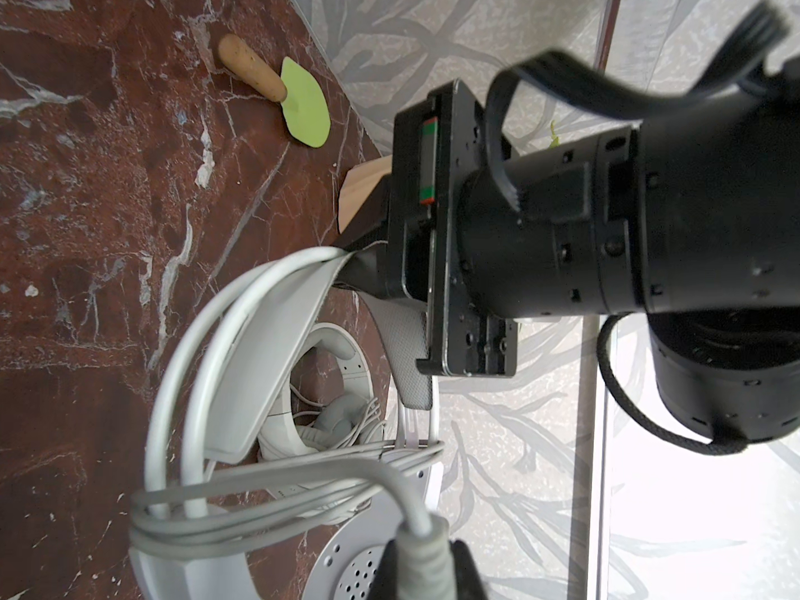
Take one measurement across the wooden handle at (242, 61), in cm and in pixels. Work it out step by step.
True span ≈ 7.7 cm
Opposite edges: (220, 40), (282, 100)
Span in pixels = √((282 − 220)² + (100 − 40)²) = 86 px
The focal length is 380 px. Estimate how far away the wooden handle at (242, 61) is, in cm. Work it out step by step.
Depth = focal length × true span ÷ span in pixels = 380 × 7.7 ÷ 86 = 34.0 cm
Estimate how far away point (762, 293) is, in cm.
10.0
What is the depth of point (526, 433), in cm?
69.0
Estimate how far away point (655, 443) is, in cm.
62.9
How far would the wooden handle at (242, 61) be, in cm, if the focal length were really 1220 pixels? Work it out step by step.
Depth = focal length × true span ÷ span in pixels = 1220 × 7.7 ÷ 86 = 109.2 cm
